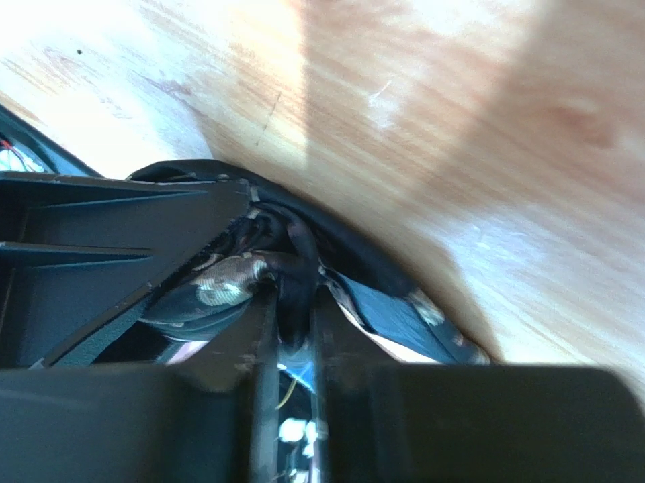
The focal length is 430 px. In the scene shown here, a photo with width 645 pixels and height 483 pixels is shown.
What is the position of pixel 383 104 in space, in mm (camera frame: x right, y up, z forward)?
(11, 26, 83)

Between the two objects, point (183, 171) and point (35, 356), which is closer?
point (35, 356)

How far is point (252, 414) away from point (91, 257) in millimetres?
90

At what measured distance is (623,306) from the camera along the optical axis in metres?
0.090

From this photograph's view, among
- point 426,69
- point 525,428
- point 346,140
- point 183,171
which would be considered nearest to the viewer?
point 525,428

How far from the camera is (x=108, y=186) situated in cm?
13.6

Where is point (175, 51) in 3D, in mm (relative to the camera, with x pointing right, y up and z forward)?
(-39, 50, 112)

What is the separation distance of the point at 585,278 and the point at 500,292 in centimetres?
2.7

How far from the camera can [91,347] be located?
121mm

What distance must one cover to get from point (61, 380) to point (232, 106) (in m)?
0.099

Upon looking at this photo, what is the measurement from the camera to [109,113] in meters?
0.193

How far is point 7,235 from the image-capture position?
127mm

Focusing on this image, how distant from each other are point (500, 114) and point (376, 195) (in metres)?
0.046

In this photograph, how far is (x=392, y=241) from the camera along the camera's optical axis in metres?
0.127

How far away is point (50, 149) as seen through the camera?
1.227ft

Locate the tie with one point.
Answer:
(217, 287)

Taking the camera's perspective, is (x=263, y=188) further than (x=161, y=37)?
Yes

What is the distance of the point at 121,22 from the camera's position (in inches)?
4.57
